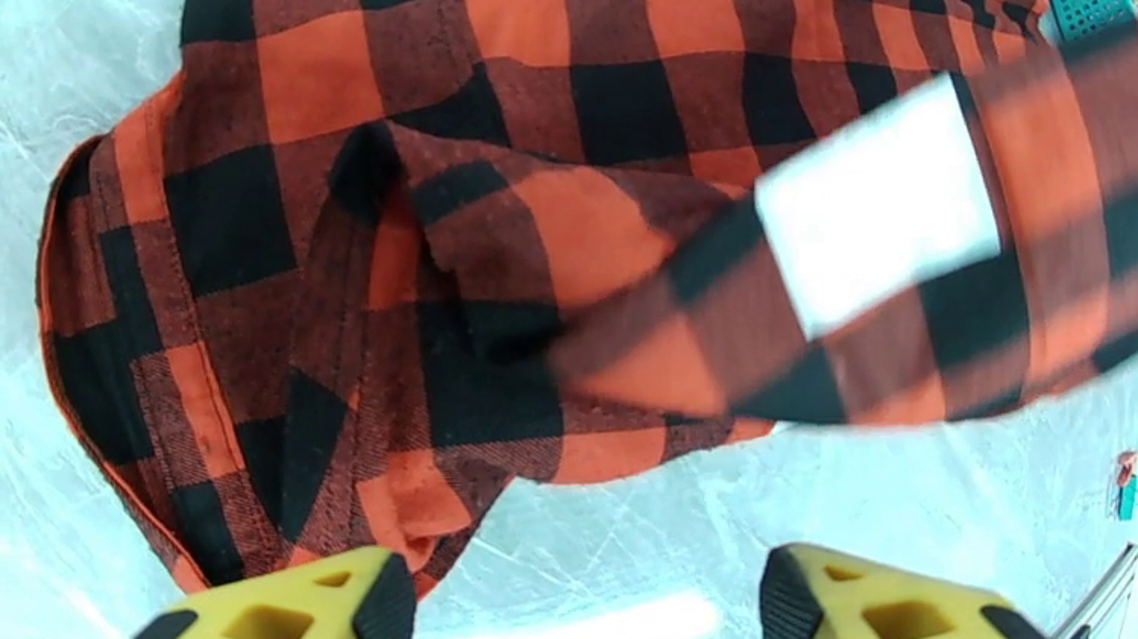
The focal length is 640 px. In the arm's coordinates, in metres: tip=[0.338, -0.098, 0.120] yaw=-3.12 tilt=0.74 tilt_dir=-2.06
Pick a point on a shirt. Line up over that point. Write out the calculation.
Shirt: at (263, 298)
Spot straight below the gripper: (477, 488)
Gap right in the picture ≈ -0.059 m
Gap up in the picture ≈ 0.049 m
Picture right, in the arm's axes = (cos(yaw), sin(yaw)) = (cos(-3.12), sin(-3.12)) = (-1.000, -0.022)
Picture up, in the arm's axes = (-sin(yaw), cos(yaw)) = (0.022, -1.000)
Move = gap right × picture right + gap up × picture up = -0.059 × (-1.000, -0.022) + 0.049 × (0.022, -1.000) = (0.060, -0.048) m
Target = tip + move = (0.338, -0.098) + (0.060, -0.048) = (0.398, -0.146) m
Distance to move = √(0.060² + (-0.048)²) = 0.077 m
Lined up before the move (within 0.02 m)? 0.077 ≥ 0.02, so no
